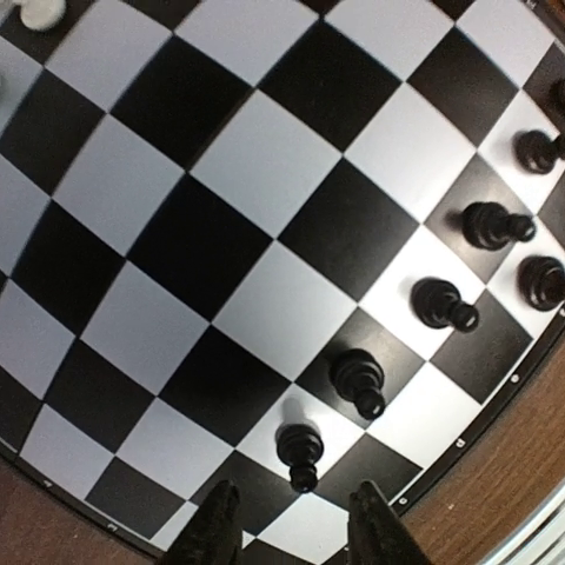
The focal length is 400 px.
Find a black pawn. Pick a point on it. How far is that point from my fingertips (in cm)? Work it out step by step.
Where the fingertips would meet: at (295, 499), depth ~ 9.3 cm
Black pawn: at (438, 305), depth ~ 11.1 cm
Ahead = object depth - fingertip depth = 11.1 - 9.3 = 1.8 cm
Right of the fingertips ~ 4.2 cm
Down from the fingertips ~ -4.9 cm
Total distance = sqrt(ahead**2 + right**2 + down**2) = sqrt(1.8**2 + 4.2**2 + (-4.9)**2) = 6.7 cm
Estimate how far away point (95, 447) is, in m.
0.12
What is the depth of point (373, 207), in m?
0.11
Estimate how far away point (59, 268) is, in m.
0.11
